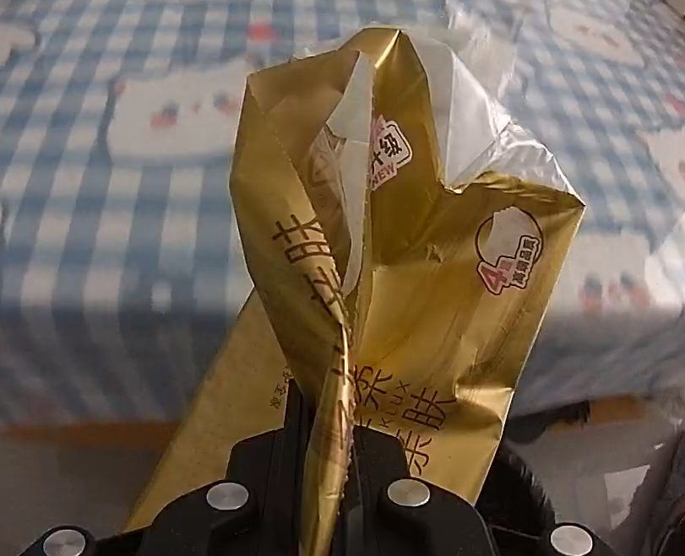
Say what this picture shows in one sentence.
A black gripper is holding a crumpled, open gold plastic wrapper with Chinese lettering in front of a surface covered by a blue and white checked cloth.

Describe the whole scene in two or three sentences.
In the foreground, black gripper jaws with silver round fasteners pinch a torn-open gold package printed with dark Chinese characters and small pink and white labels. Behind it, a blue and white checked cloth decorated with white cartoon faces with pink cheeks covers a raised surface. Below the cloth's edge there is a brownish strip and a pale floor, with dark objects partly visible toward the lower right.

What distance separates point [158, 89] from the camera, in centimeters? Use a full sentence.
From the look of it, point [158, 89] is 26.0 centimetres from the camera.

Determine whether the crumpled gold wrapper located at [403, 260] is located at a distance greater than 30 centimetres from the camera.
no

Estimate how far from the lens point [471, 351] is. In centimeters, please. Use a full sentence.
Point [471, 351] sits 13.0 centimetres from the camera.

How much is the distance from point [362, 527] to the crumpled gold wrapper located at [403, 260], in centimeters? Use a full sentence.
The vector from point [362, 527] to the crumpled gold wrapper located at [403, 260] has a length of 6.9 centimetres.

